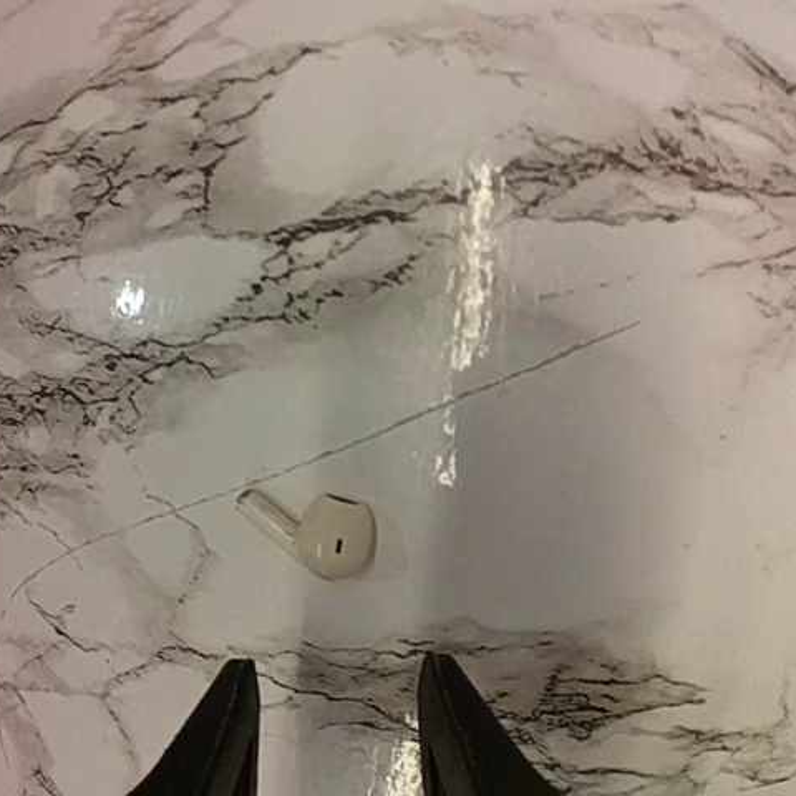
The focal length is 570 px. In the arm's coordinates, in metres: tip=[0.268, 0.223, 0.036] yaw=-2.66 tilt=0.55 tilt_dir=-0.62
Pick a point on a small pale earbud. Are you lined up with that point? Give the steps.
Small pale earbud: at (332, 539)
Spot straight below the gripper: (373, 628)
Offset right in the image: about -0.009 m
Offset up in the image: about 0.021 m
Image right, in the arm's axes = (cos(yaw), sin(yaw)) = (cos(-2.66), sin(-2.66)) = (-0.886, -0.463)
Image up, in the arm's axes = (-sin(yaw), cos(yaw)) = (0.463, -0.886)
Move = offset right * image right + offset up * image up = -0.009 * (-0.886, -0.463) + 0.021 * (0.463, -0.886) = (0.018, -0.014) m
Goal = tip + move = (0.268, 0.223) + (0.018, -0.014) = (0.286, 0.209) m
Length of the move = sqrt(0.018^2 + (-0.014)^2) = 0.023 m
Lined up (within 0.02 m)? 0.023 >= 0.02, so no
